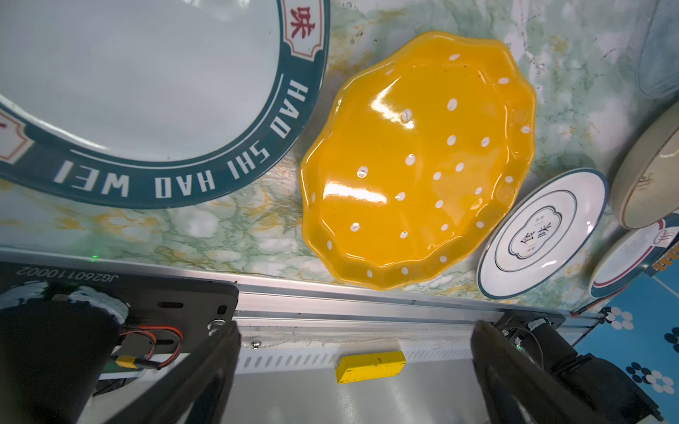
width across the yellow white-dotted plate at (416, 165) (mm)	190
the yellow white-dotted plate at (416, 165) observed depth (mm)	194
